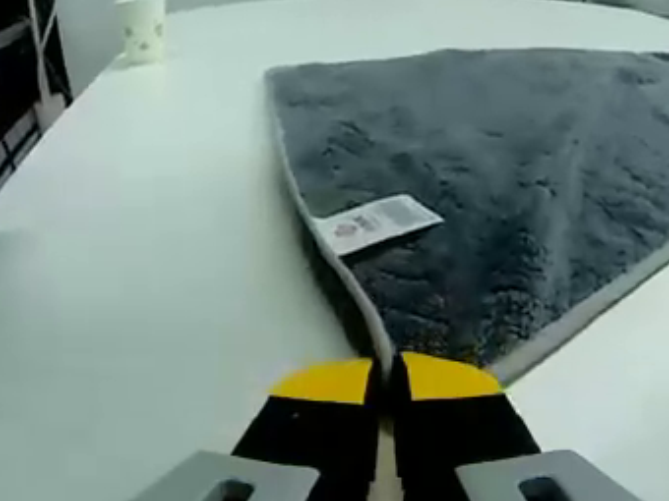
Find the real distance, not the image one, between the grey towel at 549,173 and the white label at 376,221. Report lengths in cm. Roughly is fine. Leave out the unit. 11
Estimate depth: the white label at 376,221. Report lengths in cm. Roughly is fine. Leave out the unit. 19
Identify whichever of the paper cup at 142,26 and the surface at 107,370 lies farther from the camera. paper cup at 142,26
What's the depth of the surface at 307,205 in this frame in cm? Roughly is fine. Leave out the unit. 20
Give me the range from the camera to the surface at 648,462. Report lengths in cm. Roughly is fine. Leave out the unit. 9
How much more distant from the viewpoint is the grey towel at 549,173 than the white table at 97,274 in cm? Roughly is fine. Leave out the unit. 3
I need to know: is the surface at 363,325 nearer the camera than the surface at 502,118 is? yep
